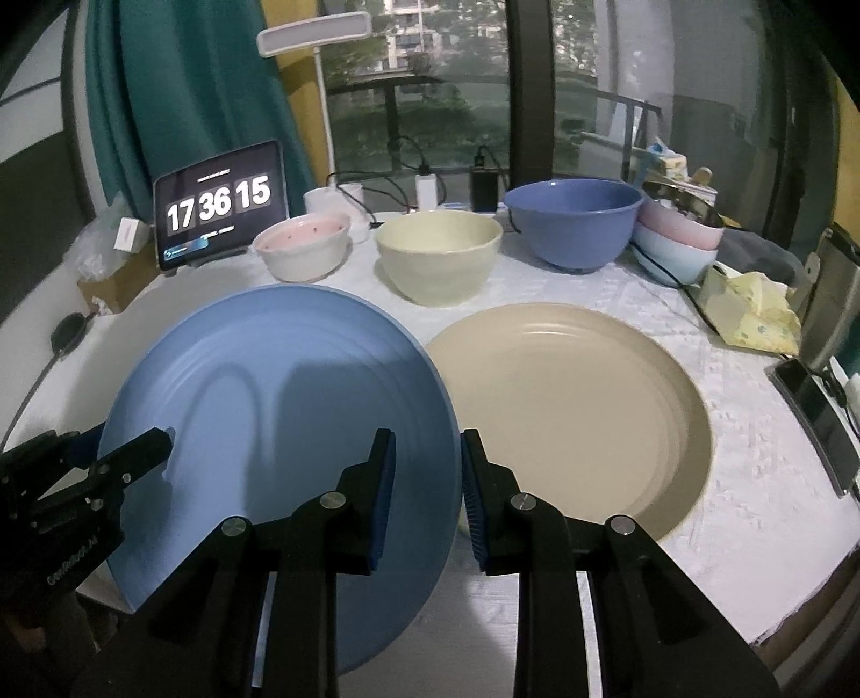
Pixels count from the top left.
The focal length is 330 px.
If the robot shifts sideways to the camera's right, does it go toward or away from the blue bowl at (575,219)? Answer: toward
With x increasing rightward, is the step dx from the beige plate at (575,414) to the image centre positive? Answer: no
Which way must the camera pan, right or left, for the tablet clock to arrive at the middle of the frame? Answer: left
